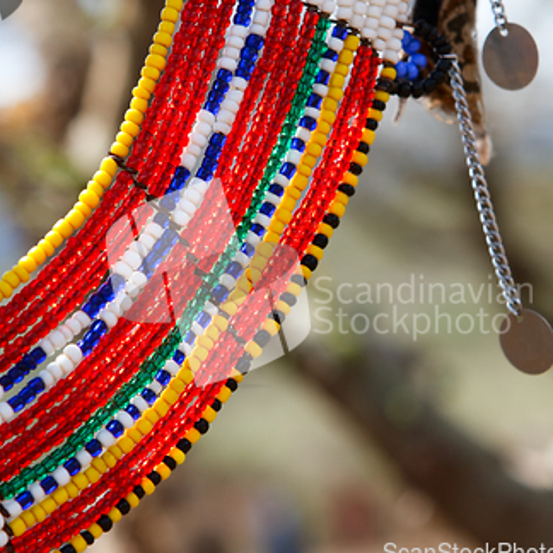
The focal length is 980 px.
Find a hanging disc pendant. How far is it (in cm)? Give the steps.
Location: (511, 57)
Endpoints: (507, 24), (514, 89)
Apparent span = √((514 − 507)² + (89 − 24)²) = 65 px
True span ≈ 1.2 cm
Distance = focal length × true span / apparent span = 980 × 1.2 / 65 = 18.1 cm
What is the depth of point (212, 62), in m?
0.173
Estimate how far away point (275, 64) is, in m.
0.176
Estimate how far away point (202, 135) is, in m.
0.172
